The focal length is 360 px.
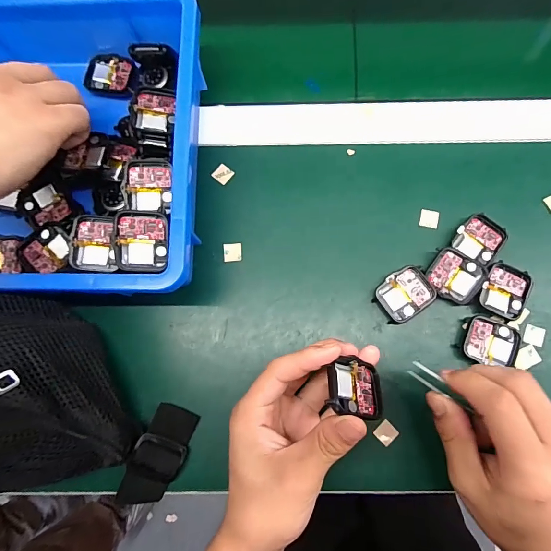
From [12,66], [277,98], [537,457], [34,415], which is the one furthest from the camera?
[277,98]

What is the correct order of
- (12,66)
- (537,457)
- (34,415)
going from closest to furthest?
1. (537,457)
2. (34,415)
3. (12,66)

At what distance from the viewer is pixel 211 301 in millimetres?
316

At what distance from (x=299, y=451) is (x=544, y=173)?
31.3 centimetres

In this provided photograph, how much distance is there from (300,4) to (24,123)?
105.4 centimetres

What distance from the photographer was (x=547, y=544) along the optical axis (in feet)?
0.616

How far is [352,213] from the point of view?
322mm

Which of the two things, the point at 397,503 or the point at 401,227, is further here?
the point at 397,503

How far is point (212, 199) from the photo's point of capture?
13.19 inches

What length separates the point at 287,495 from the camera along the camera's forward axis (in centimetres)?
20.5

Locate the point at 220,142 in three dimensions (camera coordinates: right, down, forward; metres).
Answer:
(-0.049, -0.122, 0.346)

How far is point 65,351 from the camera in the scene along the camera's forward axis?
0.277 m

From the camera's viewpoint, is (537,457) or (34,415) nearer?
(537,457)

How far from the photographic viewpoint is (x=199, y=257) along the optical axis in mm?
322

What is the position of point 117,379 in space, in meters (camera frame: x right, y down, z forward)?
(-0.122, 0.083, 0.291)

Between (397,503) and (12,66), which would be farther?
(397,503)

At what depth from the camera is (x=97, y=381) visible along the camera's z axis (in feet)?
0.911

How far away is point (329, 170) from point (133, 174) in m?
0.165

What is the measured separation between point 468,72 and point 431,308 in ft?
2.956

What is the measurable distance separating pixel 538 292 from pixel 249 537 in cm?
29.3

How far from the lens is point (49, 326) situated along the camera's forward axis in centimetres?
28.7

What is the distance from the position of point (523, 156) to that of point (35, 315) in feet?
1.391

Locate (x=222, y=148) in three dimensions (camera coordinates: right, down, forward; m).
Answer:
(-0.047, -0.117, 0.346)
